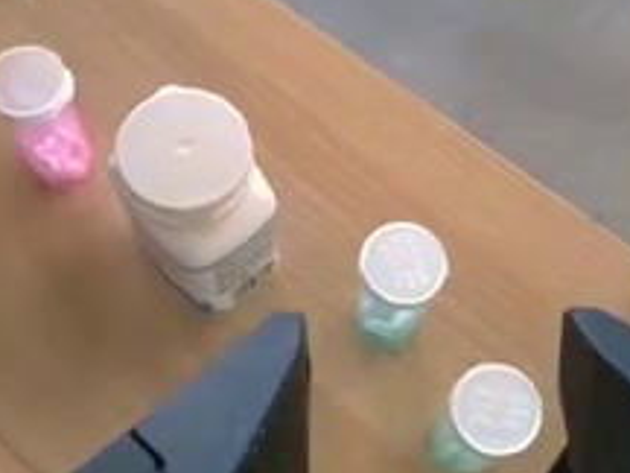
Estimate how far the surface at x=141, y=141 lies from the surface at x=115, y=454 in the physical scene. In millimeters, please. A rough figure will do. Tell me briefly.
I'd say 210 mm.
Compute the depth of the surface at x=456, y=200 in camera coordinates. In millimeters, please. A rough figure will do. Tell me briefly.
361 mm, roughly.
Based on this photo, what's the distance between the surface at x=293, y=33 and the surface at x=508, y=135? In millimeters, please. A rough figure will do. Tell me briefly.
Close to 1149 mm.
